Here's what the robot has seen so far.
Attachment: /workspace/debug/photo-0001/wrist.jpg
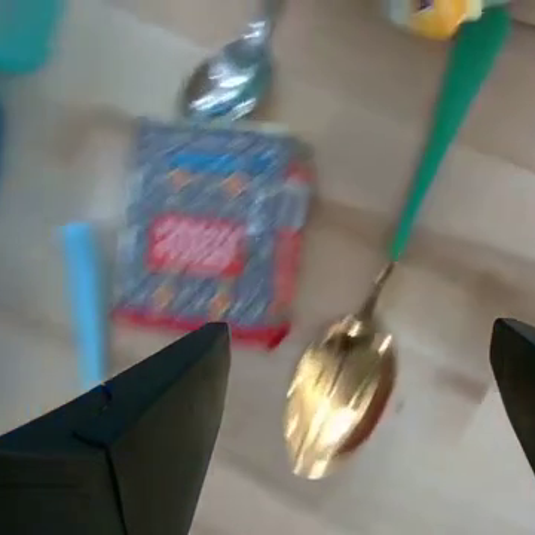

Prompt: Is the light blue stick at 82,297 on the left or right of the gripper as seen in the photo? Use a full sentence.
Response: For alignment with the light blue stick at 82,297, the direction of travel is left.

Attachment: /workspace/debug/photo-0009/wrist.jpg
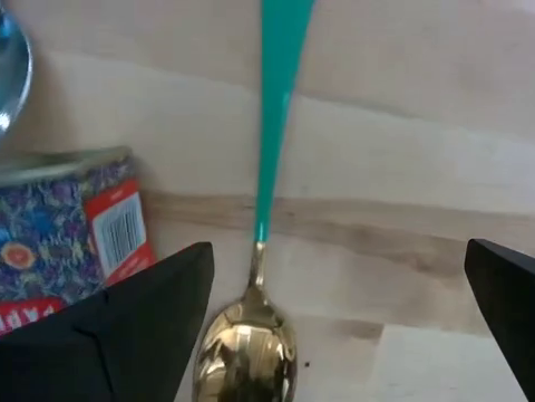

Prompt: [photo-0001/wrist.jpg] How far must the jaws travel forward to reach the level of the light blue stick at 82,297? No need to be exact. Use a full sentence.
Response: The remaining forward travel before the fingers are even with the light blue stick at 82,297 is 4 inches.

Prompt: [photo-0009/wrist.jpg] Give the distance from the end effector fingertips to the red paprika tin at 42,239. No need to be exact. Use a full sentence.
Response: Distance from the claw tips to the red paprika tin at 42,239 is estimated at 3 inches.

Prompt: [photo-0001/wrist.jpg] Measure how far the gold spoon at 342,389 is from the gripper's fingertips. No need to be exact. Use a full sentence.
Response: The gap between the jaw tips and the gold spoon at 342,389 is about 3 inches.

